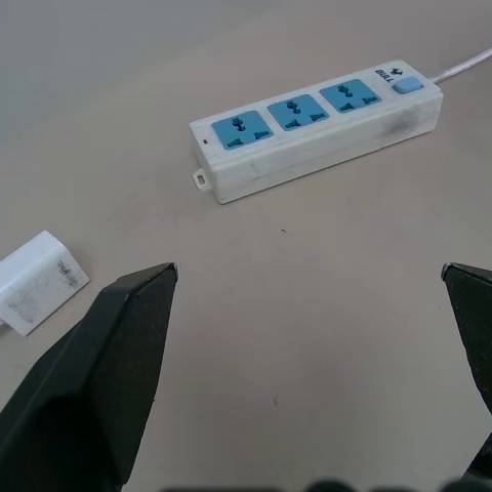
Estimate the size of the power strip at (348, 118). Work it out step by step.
True size ≈ 17.1 cm
Edge pixels: (201, 164), (439, 90)
Apparent size = √((439 - 201)² + (164 - 90)²) = 249 px
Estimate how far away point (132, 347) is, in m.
0.073
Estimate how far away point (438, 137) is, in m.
0.300
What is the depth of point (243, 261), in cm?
24.4
